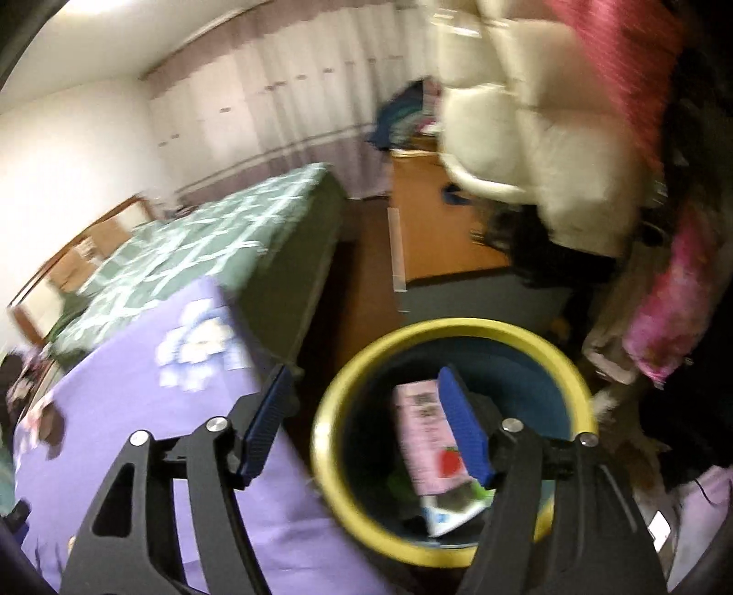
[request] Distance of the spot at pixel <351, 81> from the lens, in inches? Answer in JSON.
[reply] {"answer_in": 82.5}
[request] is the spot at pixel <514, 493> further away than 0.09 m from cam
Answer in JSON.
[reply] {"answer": false}
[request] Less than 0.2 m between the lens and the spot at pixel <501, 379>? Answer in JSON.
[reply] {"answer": false}
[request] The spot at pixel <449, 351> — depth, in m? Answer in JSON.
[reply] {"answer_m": 0.293}
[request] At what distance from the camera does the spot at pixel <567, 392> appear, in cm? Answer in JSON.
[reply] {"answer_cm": 19.0}
